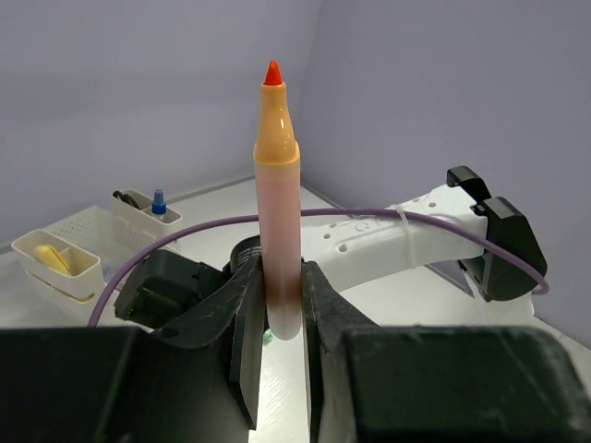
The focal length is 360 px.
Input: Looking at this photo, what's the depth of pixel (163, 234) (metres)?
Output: 0.579 m
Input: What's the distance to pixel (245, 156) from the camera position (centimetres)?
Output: 102.2 cm
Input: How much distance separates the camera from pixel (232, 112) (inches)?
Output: 35.4 in
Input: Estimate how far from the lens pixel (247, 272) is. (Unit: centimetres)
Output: 12.1 cm
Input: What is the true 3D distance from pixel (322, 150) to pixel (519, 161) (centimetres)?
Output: 51.0 cm
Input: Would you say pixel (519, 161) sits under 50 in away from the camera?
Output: Yep
